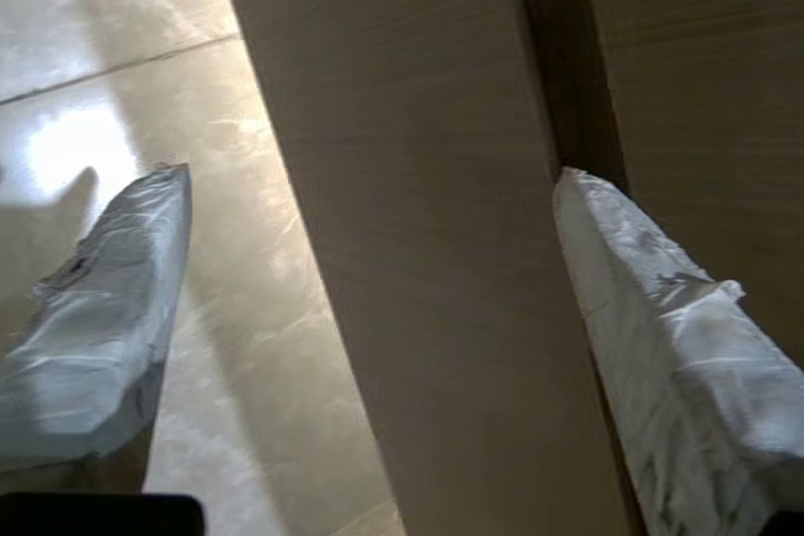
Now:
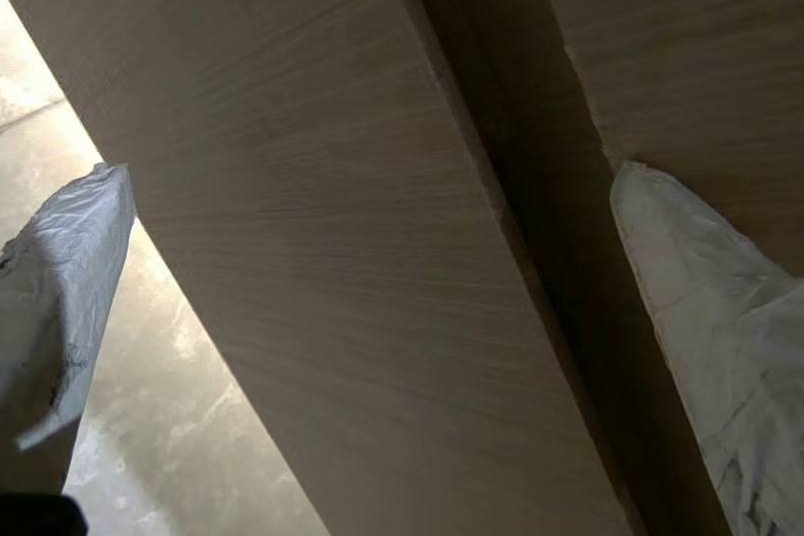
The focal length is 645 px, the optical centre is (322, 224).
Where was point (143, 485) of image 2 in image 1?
[223, 373]
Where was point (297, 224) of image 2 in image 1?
[405, 147]
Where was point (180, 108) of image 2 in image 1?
[335, 50]
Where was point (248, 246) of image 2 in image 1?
[363, 164]
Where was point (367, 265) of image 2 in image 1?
[450, 181]
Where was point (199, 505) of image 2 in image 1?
[264, 404]
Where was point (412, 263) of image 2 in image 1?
[482, 181]
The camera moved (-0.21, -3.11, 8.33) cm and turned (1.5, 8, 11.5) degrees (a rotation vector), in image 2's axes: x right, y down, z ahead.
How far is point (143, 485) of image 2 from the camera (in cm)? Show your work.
Match in image 1: (223, 373)
Lens distortion: small
Without the rotation = (223, 373) rotated by (-1.5, -8, -11.5) degrees = (163, 422)
Parallax in y = 422 - 485 = -63 px
Pixels from centre = 422 - 224 = 198 px
Depth = (focal length * move down - pixels from centre * move ahead) / parallax = (645 * (-3.11) - 198 * 8.33) / (-63) = (-2005.95 - 1649.34) / (-63) = -3655.29 / (-63) = 58.0 cm
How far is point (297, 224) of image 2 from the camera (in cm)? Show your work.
Match in image 1: (405, 147)
Lens distortion: small
Without the rotation = (405, 147) rotated by (-1.5, -8, -11.5) degrees = (300, 159)
Parallax in y = 159 - 224 = -65 px
Pixels from centre = 159 - 224 = -65 px
Depth = (focal length * move down - pixels from centre * move ahead) / parallax = (645 * (-3.11) - (-65) * 8.33) / (-65) = (-2005.95 - (-541.45)) / (-65) = -1464.5 / (-65) = 22.5 cm
